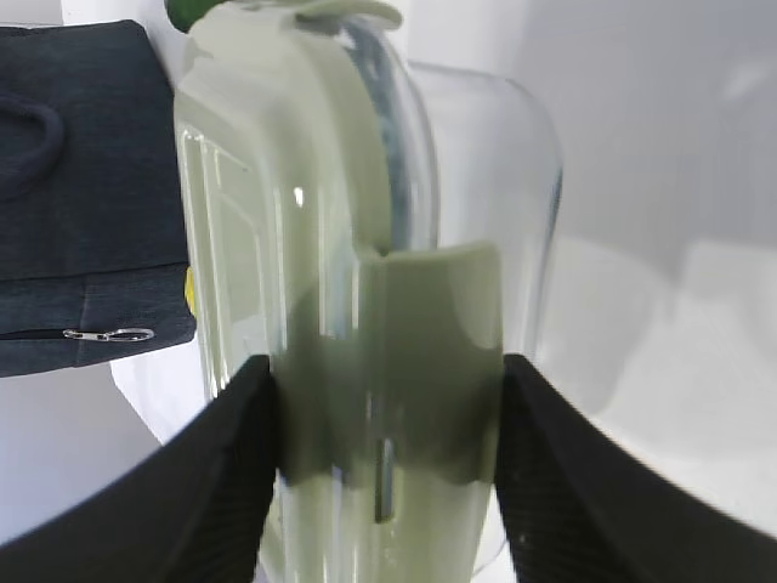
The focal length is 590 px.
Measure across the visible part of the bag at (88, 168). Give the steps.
True size ≈ 24.1 cm
Opposite edges: (81, 26), (98, 361)
Size in pixels = sqrt((98 - 81)^2 + (361 - 26)^2) = 335 px
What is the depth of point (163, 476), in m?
0.076
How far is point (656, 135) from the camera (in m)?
0.141
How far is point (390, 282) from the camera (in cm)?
8.6
